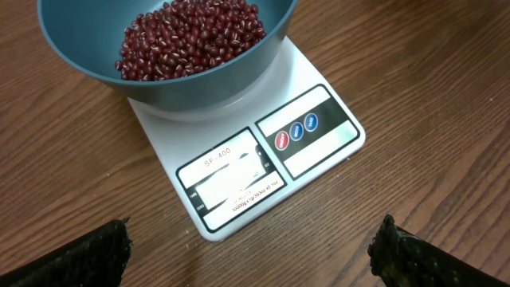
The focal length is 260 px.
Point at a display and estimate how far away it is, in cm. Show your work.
Position in the image: (231, 178)
Opposite edges: (192, 203), (266, 155)
Size in the image = sqrt((266 - 192)^2 + (203 - 155)^2) = 88 px
True size ≈ 6.7 cm
Distance from the camera = focal length * true size / size in the image = 260 * 6.7 / 88 = 19.8 cm
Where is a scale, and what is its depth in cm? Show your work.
Position in the image: (245, 148)
Opposite edges: (168, 174), (330, 85)
Size in the image = sqrt((330 - 168)^2 + (174 - 85)^2) = 185 px
True size ≈ 15.2 cm
Distance from the camera = focal length * true size / size in the image = 260 * 15.2 / 185 = 21.4 cm
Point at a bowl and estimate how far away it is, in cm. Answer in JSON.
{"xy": [84, 24], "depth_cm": 18.7}
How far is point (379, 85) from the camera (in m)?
0.241
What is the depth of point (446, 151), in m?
0.215
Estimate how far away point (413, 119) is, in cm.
22.7
